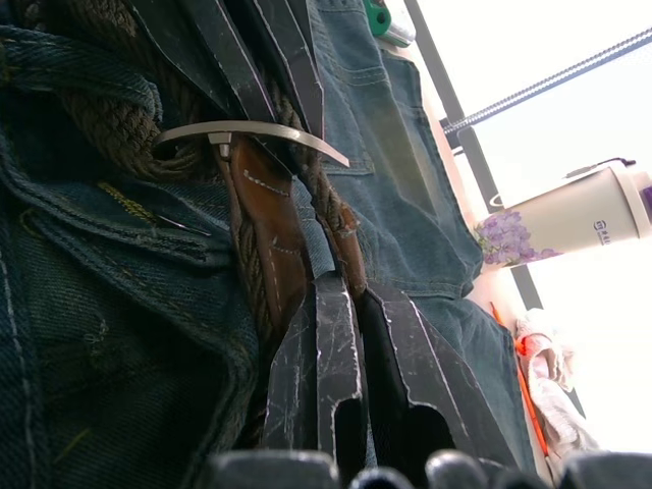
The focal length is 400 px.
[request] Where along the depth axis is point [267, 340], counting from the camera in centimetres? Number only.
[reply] 9.2
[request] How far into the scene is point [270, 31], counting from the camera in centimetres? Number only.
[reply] 9.4
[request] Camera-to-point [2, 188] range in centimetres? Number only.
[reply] 8.9
